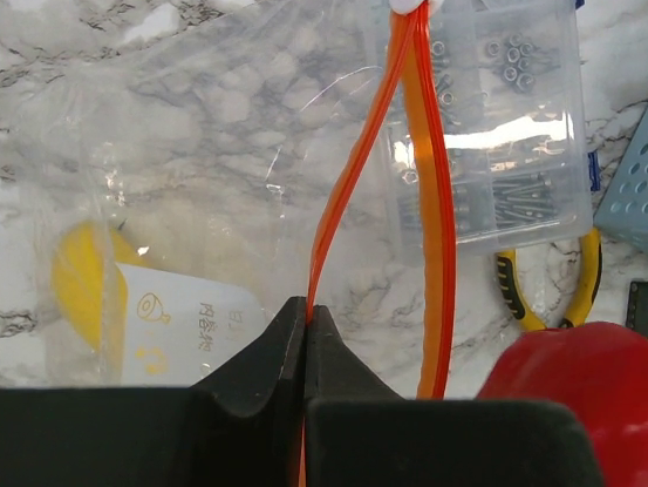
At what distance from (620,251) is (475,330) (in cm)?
13.1

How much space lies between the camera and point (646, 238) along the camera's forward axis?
0.973 feet

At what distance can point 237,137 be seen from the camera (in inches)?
12.62

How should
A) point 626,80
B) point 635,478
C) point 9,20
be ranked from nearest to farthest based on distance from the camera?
point 635,478 → point 9,20 → point 626,80

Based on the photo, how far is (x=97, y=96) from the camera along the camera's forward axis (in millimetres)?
309

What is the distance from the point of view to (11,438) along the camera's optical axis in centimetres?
3.0

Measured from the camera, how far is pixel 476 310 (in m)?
0.349

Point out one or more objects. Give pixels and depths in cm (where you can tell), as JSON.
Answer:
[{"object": "zipper", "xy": [357, 159]}, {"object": "clear compartment box", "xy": [510, 147]}, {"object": "zip-top bag", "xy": [217, 147], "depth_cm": 32.0}]

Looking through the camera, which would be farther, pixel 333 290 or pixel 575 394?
pixel 333 290

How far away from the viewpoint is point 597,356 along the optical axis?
95 millimetres

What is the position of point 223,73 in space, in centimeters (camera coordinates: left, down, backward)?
(6.9, -11.6, -31.5)

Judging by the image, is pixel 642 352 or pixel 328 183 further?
pixel 328 183

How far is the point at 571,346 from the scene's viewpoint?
101 millimetres

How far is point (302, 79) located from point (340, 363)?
0.876 feet

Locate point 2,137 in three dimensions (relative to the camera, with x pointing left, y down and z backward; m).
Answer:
(0.215, -0.070, -0.306)

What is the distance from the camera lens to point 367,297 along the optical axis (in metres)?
0.340

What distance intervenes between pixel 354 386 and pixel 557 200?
0.285 m

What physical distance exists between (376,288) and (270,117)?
144 mm
